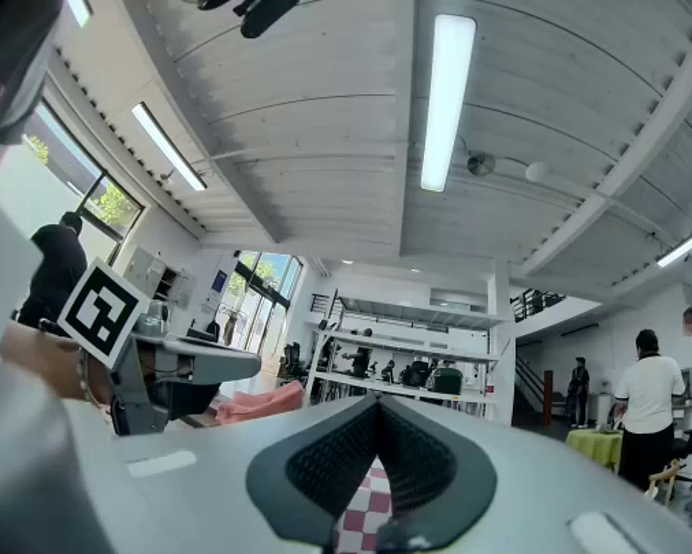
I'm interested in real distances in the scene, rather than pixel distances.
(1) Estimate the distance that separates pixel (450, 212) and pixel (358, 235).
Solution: Roughly 130.2 cm.
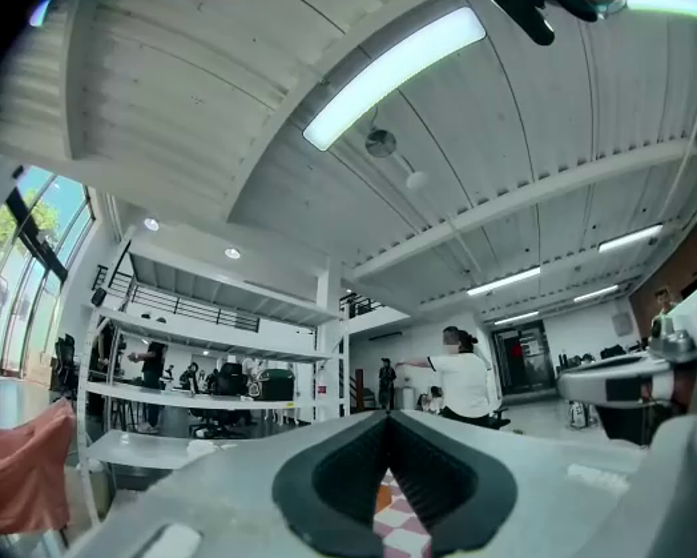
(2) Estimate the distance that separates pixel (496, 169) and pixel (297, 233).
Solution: Roughly 223.4 cm.
